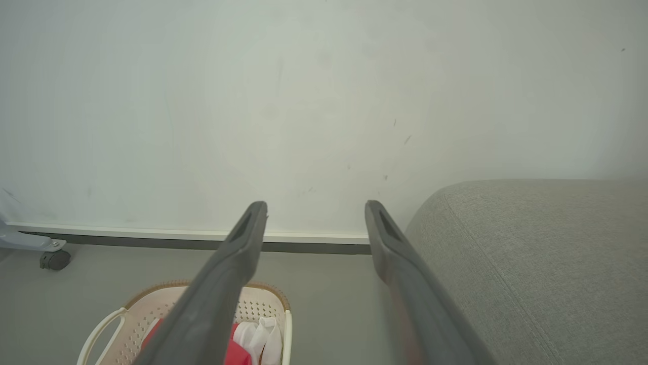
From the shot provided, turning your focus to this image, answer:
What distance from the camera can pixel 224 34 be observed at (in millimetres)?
431

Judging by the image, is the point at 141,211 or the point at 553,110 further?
the point at 141,211

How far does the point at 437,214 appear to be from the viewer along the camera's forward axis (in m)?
0.38

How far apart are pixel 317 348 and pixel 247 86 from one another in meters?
0.54

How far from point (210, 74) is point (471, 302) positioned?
564 mm

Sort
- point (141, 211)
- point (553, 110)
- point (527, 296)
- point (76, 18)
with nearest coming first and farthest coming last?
point (527, 296), point (76, 18), point (553, 110), point (141, 211)

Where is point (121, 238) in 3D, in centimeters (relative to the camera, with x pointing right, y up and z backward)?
(-59.8, -11.1, -69.9)

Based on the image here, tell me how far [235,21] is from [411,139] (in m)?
0.41

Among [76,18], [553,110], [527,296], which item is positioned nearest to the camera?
[527,296]

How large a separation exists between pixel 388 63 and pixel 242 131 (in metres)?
0.32

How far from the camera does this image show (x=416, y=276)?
71 mm

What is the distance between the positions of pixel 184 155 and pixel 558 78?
80.4 centimetres

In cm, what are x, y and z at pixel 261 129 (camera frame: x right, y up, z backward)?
(-13.3, 15.4, -52.3)

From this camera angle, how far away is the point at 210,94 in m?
0.49

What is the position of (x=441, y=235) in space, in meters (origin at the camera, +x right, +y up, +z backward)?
(0.172, -0.051, -0.357)

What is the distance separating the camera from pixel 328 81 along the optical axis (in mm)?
472

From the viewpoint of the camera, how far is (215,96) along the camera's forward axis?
489 mm

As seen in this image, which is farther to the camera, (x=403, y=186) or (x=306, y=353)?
(x=403, y=186)

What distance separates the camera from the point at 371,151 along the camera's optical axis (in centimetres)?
54.5

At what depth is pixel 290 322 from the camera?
380mm

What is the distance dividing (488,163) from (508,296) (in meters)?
0.42

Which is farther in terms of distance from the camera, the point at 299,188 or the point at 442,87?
the point at 299,188

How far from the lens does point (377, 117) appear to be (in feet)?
1.66
